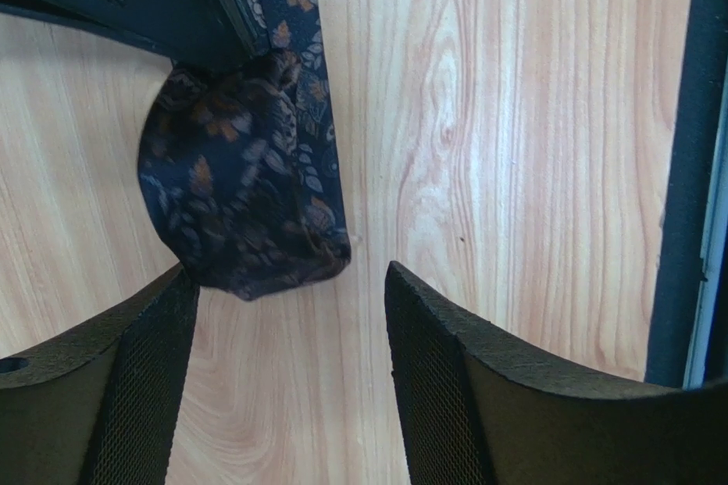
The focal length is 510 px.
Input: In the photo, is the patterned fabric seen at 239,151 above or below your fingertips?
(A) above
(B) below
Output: A
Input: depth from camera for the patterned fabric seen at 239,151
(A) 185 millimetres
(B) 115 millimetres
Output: B
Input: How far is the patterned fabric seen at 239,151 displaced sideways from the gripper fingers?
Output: 11 millimetres left.
